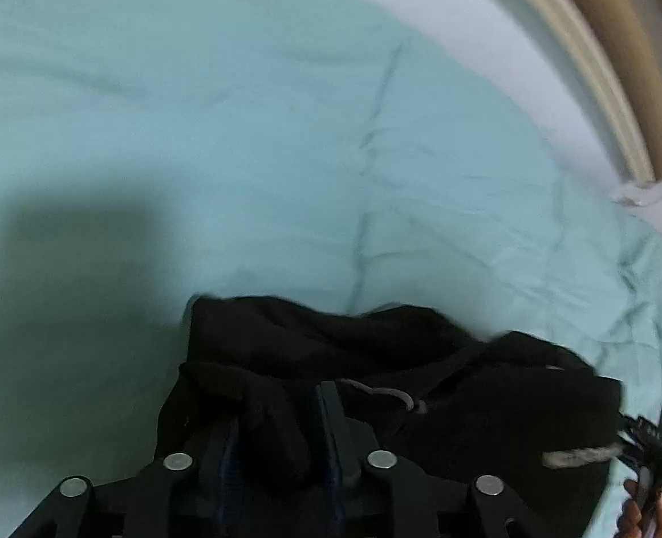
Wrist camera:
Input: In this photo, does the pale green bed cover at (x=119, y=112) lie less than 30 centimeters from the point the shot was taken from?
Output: yes
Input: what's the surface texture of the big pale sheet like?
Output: wrinkled, with creases or seam lines
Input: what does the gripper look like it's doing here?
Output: It seems to be handling a black piece of fabric, maybe a garment, on a bed.
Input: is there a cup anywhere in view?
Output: no
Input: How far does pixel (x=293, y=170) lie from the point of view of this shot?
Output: 21.5 centimeters
